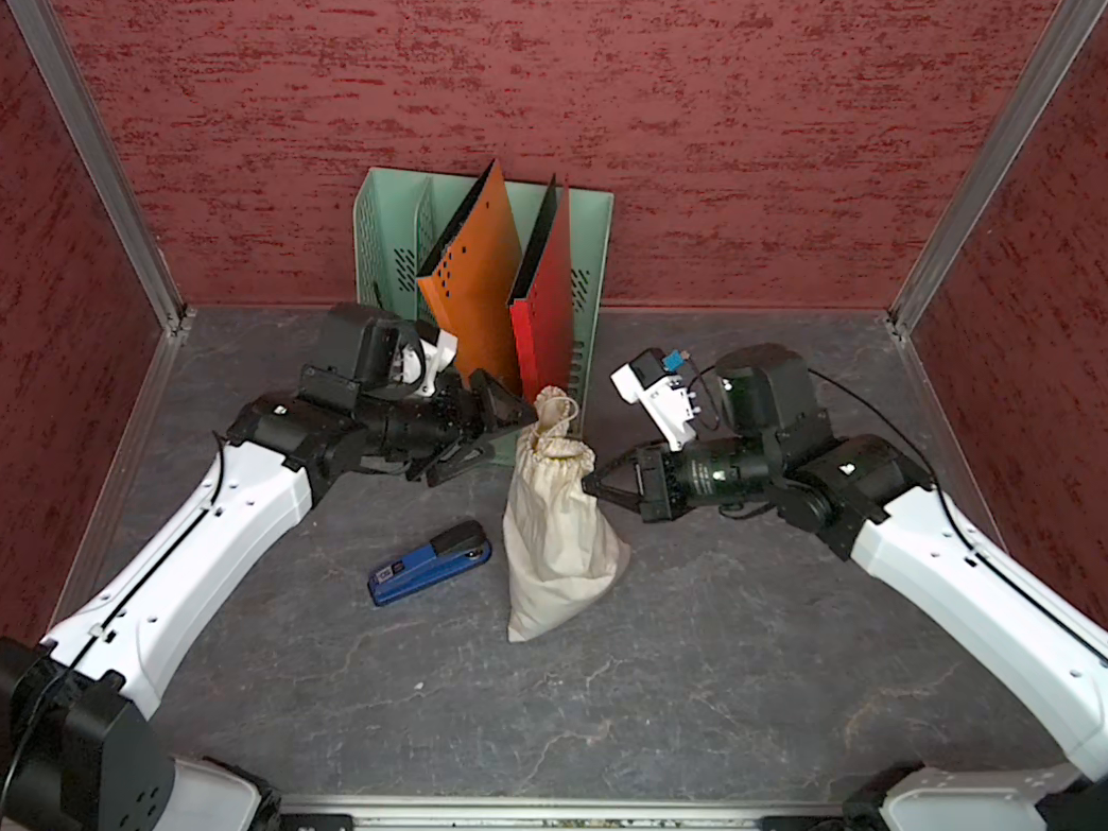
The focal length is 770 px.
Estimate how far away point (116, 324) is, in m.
1.114
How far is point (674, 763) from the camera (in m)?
0.818
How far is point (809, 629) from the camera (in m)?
0.911
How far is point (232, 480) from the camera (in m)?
0.520
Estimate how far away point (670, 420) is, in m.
0.674
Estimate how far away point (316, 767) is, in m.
0.811
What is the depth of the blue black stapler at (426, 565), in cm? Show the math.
Physical span ≈ 15.4 cm
Edges: (368, 594), (484, 536)
Span in the image = √((484 - 368)² + (594 - 536)²) = 130 px
Depth = focal length · physical span / span in the image = 770 · 15.4 / 130 = 91.2 cm
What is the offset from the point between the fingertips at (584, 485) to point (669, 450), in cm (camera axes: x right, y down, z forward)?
6.5, -4.0, -7.3
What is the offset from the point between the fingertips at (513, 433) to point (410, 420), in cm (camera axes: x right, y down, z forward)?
-9.0, -1.8, -9.9
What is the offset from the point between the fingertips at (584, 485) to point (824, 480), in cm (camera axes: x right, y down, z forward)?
14.9, -2.9, -18.9
